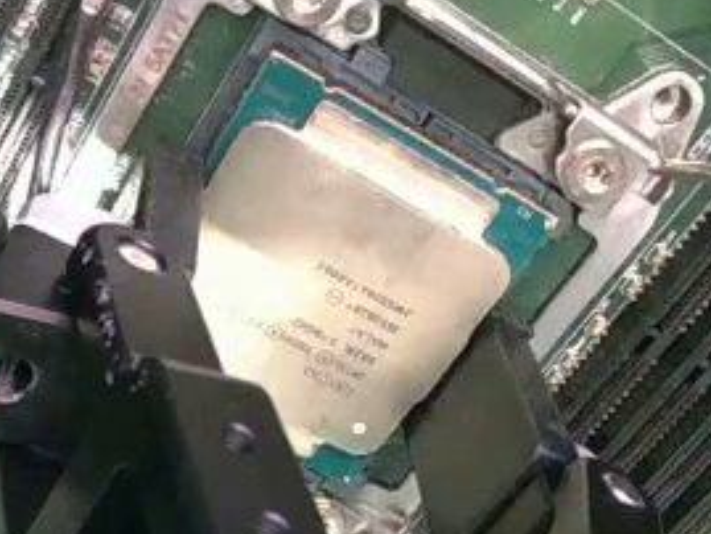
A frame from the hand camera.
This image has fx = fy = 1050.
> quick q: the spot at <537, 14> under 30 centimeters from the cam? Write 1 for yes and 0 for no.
1
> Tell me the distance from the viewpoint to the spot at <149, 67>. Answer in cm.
14.1 centimeters
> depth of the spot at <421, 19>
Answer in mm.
139 millimeters
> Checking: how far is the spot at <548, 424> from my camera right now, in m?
0.131 meters
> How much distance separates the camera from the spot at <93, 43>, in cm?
13.9 centimeters
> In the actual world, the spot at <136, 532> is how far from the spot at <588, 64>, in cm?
9.3 centimeters
